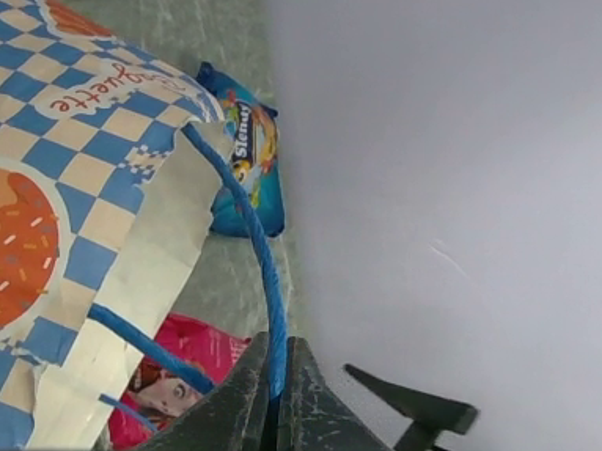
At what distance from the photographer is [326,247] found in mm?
934

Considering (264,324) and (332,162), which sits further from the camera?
(332,162)

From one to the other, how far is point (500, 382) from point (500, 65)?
423 millimetres

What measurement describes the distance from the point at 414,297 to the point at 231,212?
12.22 inches

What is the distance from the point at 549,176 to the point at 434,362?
0.30 m

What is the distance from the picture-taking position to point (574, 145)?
748 mm

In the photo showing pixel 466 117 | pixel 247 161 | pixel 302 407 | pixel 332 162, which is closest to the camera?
pixel 302 407

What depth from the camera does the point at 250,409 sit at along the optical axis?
0.314 ft

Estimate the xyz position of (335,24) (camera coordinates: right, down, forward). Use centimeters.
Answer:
(4.9, -28.0, 87.9)

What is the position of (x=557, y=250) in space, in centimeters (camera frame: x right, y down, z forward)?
(32.6, 3.2, 77.5)

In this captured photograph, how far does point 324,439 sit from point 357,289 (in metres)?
0.84

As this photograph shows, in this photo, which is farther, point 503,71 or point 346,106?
point 346,106

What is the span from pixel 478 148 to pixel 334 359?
1.279 ft

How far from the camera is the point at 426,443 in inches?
18.32

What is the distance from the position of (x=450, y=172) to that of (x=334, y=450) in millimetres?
777

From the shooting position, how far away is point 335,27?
0.88 meters

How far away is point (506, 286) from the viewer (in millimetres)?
812

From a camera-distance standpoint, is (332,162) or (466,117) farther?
(332,162)

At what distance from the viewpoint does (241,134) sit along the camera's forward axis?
0.70 m

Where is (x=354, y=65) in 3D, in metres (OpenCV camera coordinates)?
(0.075, -0.222, 0.872)

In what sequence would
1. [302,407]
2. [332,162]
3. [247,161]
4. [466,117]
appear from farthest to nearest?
[332,162] → [466,117] → [247,161] → [302,407]

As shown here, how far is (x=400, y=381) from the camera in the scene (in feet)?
2.98

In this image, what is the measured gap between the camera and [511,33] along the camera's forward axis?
76.7cm
